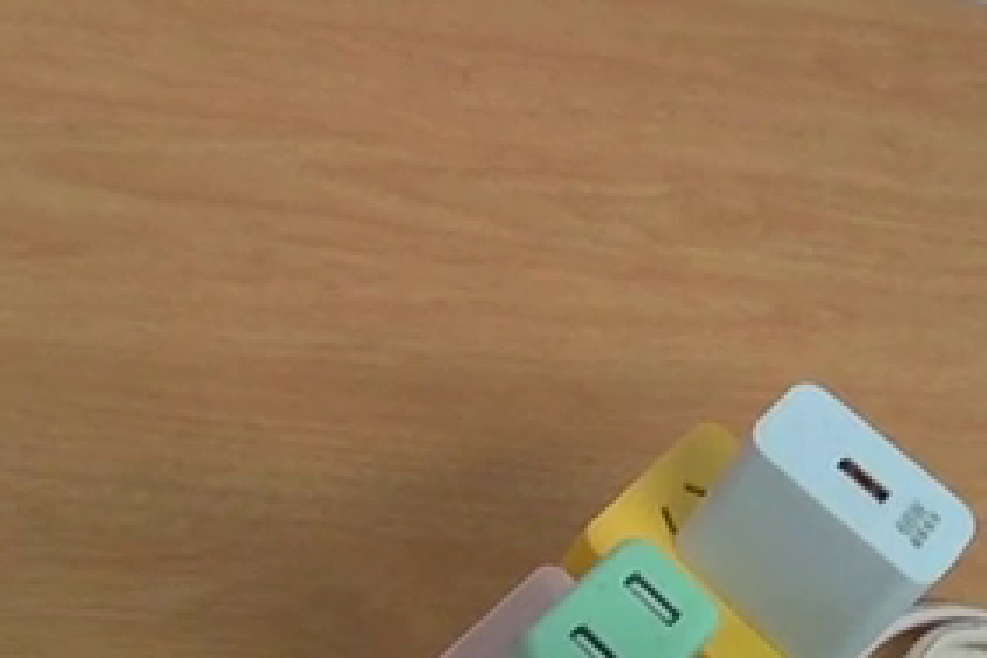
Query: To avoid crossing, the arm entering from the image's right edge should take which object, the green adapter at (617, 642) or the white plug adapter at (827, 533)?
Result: the white plug adapter
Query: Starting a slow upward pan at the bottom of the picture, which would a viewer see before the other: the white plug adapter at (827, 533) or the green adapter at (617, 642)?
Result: the green adapter
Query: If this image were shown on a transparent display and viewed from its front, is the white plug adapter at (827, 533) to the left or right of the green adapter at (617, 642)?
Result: right
